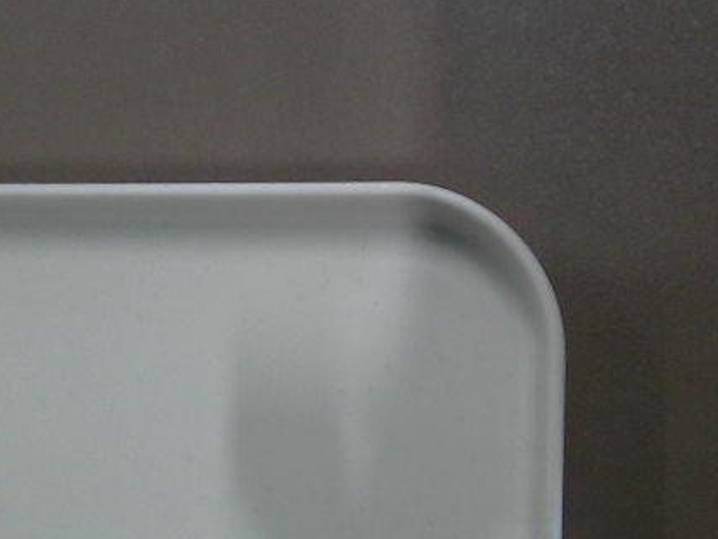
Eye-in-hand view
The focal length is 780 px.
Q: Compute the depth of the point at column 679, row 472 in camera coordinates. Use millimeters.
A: about 152 millimeters
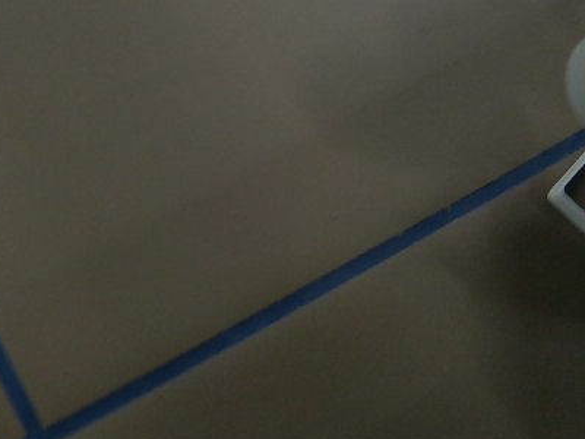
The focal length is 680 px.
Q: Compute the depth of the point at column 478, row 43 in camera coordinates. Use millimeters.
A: about 441 millimeters
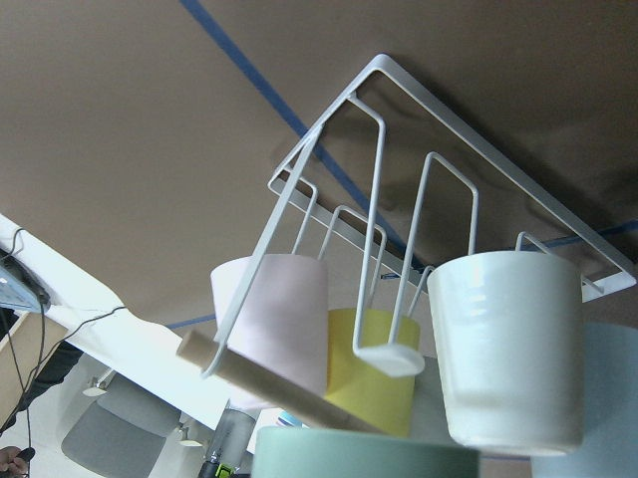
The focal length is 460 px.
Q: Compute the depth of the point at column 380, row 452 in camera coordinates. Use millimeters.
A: about 118 millimeters
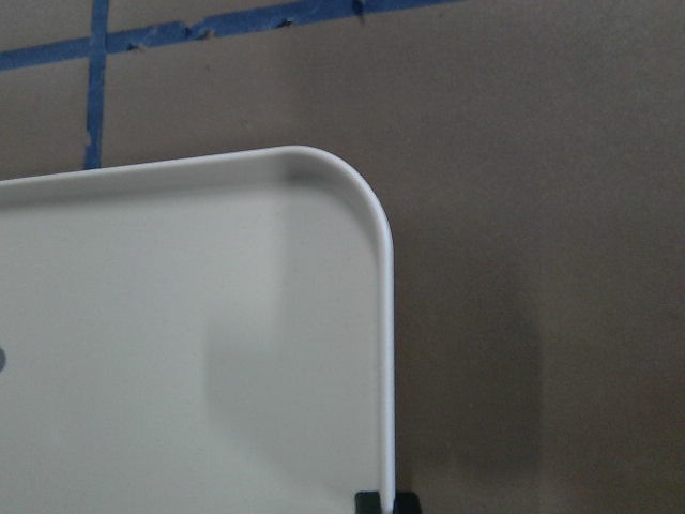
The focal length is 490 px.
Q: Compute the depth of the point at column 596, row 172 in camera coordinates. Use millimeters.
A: about 156 millimeters
